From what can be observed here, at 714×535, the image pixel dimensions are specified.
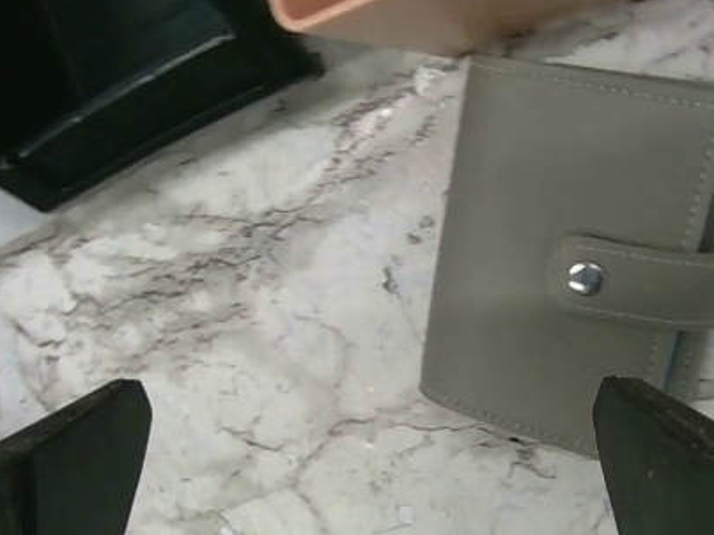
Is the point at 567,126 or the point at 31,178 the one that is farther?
the point at 31,178

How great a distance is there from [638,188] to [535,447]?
0.093 metres

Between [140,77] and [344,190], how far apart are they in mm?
72

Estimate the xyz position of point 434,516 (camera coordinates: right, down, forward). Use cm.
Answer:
(2.8, 8.8, 26.5)

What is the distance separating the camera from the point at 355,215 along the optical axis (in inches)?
10.19

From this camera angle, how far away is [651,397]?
0.127 meters

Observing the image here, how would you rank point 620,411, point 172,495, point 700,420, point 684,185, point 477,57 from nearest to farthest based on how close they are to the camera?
point 700,420
point 620,411
point 684,185
point 477,57
point 172,495

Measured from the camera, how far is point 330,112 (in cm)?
25.6

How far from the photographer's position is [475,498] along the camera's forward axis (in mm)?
257

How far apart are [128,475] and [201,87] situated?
12.9 cm

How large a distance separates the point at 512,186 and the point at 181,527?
0.673ft

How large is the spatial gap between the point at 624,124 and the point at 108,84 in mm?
188

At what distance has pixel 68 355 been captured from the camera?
1.088ft

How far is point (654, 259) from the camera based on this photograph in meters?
0.195

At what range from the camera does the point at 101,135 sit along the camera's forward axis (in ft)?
0.815

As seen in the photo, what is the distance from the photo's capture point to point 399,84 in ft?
0.800

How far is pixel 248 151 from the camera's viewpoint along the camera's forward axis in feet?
0.896

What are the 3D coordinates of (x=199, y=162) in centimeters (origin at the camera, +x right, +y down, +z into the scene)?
(-5.6, -3.8, 28.3)

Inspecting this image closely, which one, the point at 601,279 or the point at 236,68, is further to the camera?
the point at 236,68

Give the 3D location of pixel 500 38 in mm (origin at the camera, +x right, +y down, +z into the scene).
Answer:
(42, -67, 225)

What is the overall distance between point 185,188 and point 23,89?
63 millimetres

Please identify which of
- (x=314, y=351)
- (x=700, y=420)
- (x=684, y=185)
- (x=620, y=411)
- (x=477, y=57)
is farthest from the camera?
(x=314, y=351)
